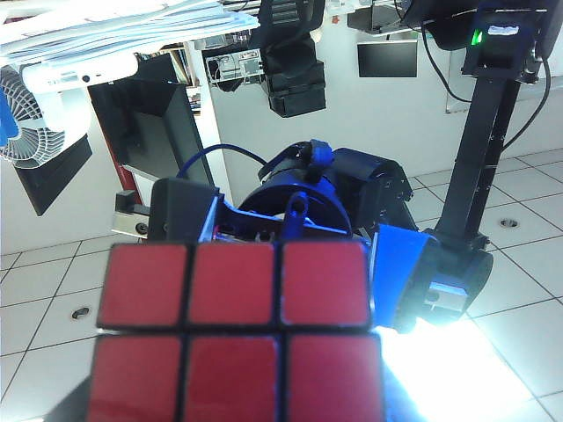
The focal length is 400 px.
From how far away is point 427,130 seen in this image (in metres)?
3.88

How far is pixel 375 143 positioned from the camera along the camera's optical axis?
3.88m

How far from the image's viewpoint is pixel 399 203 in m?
0.33

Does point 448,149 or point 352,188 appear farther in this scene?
point 448,149

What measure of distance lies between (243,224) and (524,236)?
380.1cm

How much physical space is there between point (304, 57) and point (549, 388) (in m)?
2.35

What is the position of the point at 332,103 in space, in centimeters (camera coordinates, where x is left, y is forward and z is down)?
(-40.7, 357.6, -95.1)

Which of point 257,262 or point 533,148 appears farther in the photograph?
point 533,148

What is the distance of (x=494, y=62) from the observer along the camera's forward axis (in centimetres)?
43.8

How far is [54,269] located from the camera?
138.15 inches

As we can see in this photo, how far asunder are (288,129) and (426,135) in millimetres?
1385

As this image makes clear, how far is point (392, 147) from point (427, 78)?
0.69m

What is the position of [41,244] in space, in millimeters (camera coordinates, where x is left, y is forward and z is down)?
(2265, 3722, 326)

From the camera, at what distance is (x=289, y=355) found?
80 mm

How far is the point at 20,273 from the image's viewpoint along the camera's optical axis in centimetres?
348.7

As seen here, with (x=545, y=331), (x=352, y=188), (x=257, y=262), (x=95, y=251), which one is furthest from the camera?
(x=95, y=251)

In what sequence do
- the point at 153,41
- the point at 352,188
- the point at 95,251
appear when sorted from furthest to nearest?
1. the point at 95,251
2. the point at 153,41
3. the point at 352,188

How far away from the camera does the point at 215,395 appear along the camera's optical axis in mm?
76

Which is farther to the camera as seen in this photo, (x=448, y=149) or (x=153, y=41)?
(x=448, y=149)

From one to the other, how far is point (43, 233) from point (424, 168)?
3721mm

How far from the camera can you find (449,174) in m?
4.26

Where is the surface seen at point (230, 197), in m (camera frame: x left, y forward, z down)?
(0.522, 3.745, -0.115)

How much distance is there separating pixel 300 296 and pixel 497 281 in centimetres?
336.9
